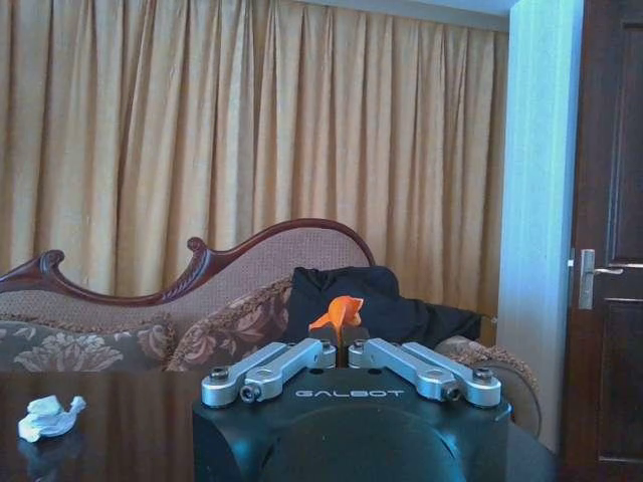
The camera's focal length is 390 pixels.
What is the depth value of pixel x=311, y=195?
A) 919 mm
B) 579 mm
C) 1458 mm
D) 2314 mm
D
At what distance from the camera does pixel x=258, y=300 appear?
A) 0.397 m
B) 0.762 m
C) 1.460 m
C
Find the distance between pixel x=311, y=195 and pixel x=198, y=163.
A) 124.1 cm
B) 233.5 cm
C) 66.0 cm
C
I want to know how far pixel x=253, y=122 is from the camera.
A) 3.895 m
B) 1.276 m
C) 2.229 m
C
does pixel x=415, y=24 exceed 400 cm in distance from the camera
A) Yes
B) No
B
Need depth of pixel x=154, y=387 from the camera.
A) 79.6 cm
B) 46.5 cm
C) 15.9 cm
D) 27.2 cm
B
